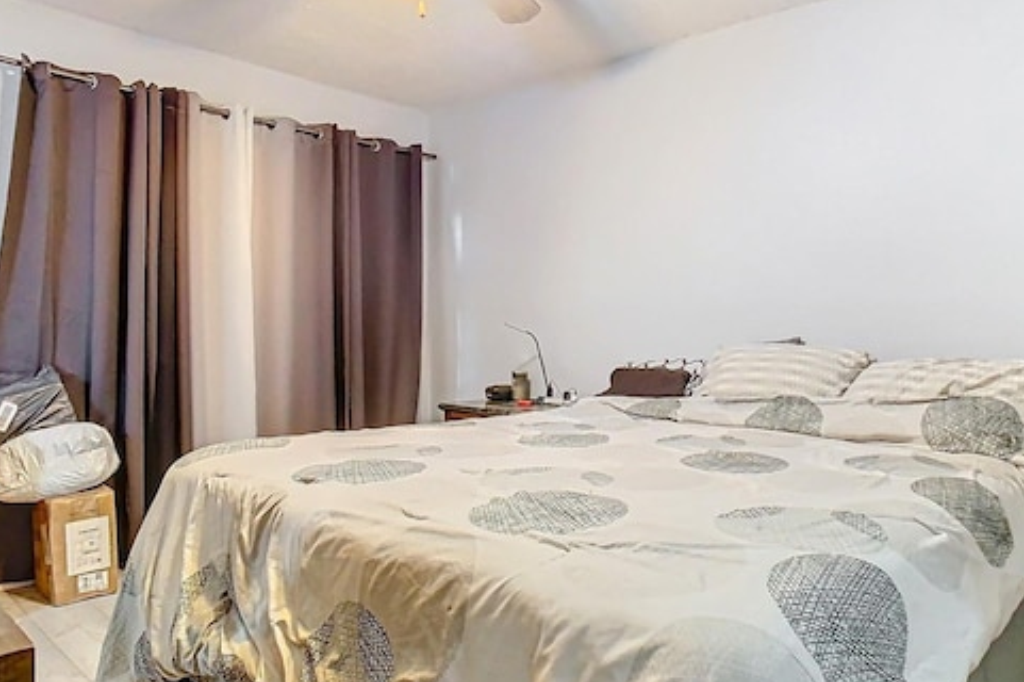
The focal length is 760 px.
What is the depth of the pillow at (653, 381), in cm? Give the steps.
Endpoints: (609, 381), (691, 381)
True span: about 34.7 cm
Span in the image = 691 - 609 = 82 px
Distance from the camera = focal length * true span / span in the image = 760 * 34.7 / 82 = 321.6 cm
